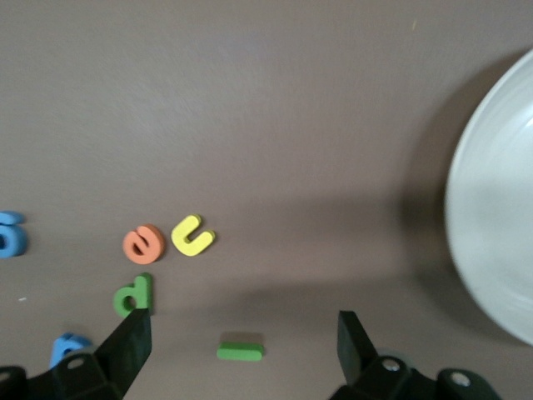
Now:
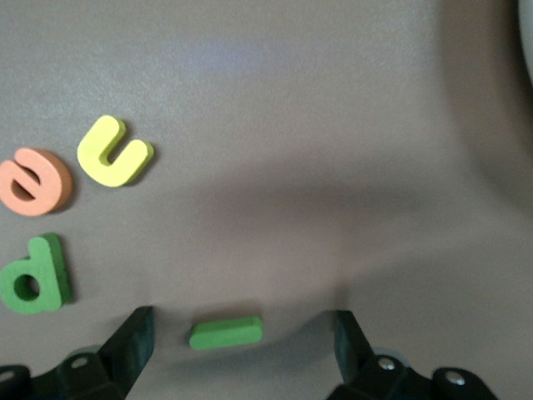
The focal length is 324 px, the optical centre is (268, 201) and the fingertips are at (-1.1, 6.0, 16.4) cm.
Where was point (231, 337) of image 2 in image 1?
[242, 355]
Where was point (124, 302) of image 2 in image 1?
[181, 320]
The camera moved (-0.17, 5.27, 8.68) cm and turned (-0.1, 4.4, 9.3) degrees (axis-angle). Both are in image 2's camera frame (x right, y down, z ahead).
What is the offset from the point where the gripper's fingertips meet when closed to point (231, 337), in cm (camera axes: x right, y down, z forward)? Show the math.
Match in image 1: (242, 355)
Lens distortion: small, but the point shifts too little to triangulate reliably
Depth by eye ≈ 14.3 cm
Right of the camera = (x − centre x) × depth ÷ focal length = (231 − 268) × 14.3 ÷ 324 = -1.6 cm
Down from the camera = (y − centre y) × depth ÷ focal length = (337 − 201) × 14.3 ÷ 324 = 6.0 cm
Offset = (right, down, depth) − fingertips = (-1.6, 6.0, 14.3) − (-1.1, 6.0, 16.4) = (-0.5, 0.0, -2.1) cm
If I closed now, would that point be between the fingertips? yes
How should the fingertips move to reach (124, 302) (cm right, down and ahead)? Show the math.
Match in image 1: (181, 320)
Lens distortion: small
Without the rotation = (181, 320) rotated by (0.1, -4.4, -9.3) degrees = (175, 337)
Parallax in x = 175 − 124 = 51 px
Pixels from centre = 175 − 268 = -93 px
Depth = (focal length × move right − pixels from centre × move ahead) ÷ parallax = (324 × (-0.17) − (-93) × 8.68) ÷ 51 = (-55.08 − (-807.24)) ÷ 51 = 752.16 ÷ 51 = 14.7 cm
Right of the camera = (x − centre x) × depth ÷ focal length = (124 − 268) × 14.7 ÷ 324 = -6.5 cm
Down from the camera = (y − centre y) × depth ÷ focal length = (302 − 201) × 14.7 ÷ 324 = 4.6 cm
Offset = (right, down, depth) − fingertips = (-6.5, 4.6, 14.7) − (-1.1, 6.0, 16.4) = (-5.4, -1.4, -1.7) cm
If I closed now, would that point be between the fingertips? no
